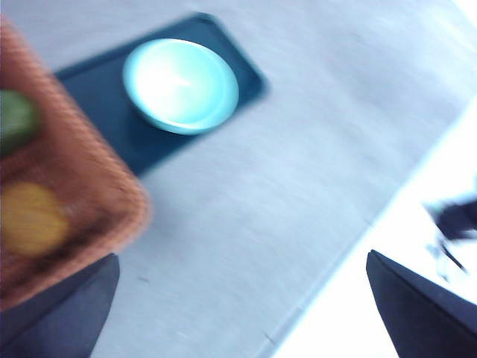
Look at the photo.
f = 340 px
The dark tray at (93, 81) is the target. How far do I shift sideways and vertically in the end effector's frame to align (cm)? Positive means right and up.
-19.0, 3.7
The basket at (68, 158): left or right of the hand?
left
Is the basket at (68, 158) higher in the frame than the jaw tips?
yes
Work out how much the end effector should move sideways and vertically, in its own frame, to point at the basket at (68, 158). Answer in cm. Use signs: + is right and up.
-18.5, -3.4
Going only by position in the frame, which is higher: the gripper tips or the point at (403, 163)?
the point at (403, 163)
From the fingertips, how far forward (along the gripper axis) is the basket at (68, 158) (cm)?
23.8
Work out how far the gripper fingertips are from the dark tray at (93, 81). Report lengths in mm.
388
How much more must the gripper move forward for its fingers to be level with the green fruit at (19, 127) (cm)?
22.0
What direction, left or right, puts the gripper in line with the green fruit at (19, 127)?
left
